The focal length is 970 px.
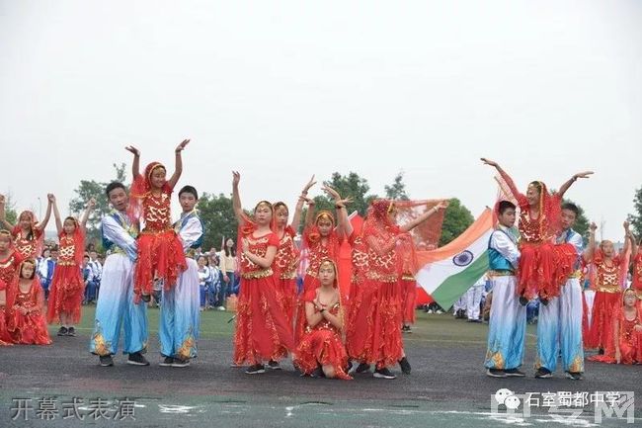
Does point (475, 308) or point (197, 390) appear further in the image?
point (475, 308)

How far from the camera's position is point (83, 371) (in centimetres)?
984

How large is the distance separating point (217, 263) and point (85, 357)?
18.0 meters

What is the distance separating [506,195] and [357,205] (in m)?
41.6

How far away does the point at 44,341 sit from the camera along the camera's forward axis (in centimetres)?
1356

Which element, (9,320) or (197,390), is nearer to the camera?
(197,390)

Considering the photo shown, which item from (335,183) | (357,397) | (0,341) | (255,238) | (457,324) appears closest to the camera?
(357,397)

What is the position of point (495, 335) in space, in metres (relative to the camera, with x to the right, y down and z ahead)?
(1.91, 1.33, 10.66)

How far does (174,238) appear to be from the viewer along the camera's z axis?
10.6 metres

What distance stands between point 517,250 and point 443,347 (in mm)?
5053

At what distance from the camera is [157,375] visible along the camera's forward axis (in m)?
9.68

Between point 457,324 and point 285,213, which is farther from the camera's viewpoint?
point 457,324

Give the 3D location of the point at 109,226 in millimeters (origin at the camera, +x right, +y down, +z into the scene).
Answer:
(-2296, 139, 10547)

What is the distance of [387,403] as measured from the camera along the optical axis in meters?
8.12

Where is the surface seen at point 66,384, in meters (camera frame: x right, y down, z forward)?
(-2.27, 1.52, 8.70)

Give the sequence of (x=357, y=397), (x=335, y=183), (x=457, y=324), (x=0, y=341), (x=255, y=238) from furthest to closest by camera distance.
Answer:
(x=335, y=183), (x=457, y=324), (x=0, y=341), (x=255, y=238), (x=357, y=397)

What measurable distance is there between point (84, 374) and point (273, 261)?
2306 millimetres

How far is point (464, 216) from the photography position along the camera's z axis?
63438mm

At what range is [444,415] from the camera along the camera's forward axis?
7500 mm

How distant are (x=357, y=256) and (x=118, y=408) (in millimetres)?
4118

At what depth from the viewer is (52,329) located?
17.1 m

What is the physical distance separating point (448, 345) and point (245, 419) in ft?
30.9

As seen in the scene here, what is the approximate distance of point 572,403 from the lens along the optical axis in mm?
8516
